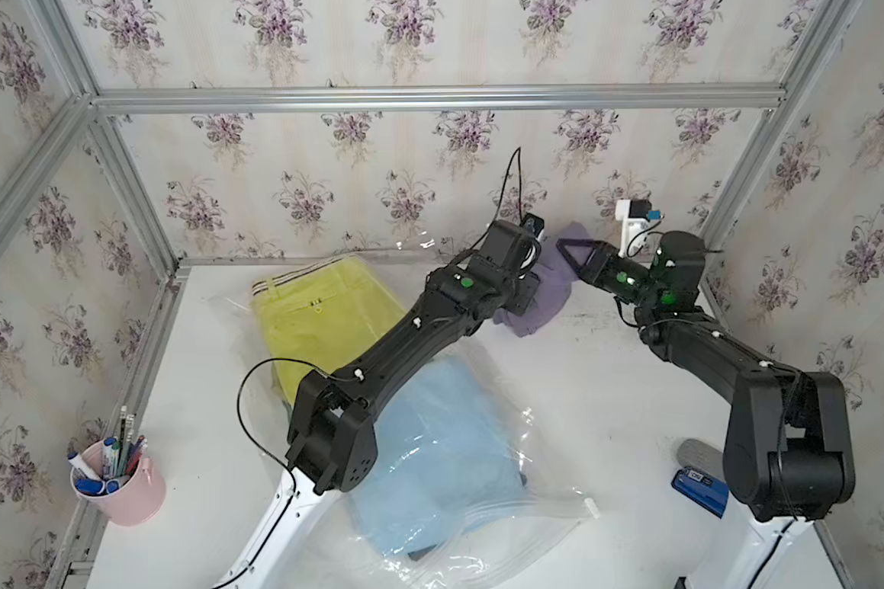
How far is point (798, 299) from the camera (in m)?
0.993
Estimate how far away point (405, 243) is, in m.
1.201
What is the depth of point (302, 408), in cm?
62.0
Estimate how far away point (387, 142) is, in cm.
105.8
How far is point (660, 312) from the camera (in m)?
0.756
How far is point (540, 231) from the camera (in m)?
0.841
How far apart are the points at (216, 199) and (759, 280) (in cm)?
109.1
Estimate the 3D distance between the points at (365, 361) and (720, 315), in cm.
91.4
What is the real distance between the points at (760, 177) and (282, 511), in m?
1.048
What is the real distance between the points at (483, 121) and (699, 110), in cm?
39.5
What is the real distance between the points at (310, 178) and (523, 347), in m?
0.540
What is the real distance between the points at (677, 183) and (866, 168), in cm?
33.3
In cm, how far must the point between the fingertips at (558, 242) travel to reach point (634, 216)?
12.3
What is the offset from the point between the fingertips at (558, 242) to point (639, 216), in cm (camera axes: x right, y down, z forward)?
10.2, -2.9, -7.5
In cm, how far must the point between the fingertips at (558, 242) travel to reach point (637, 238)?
13.3
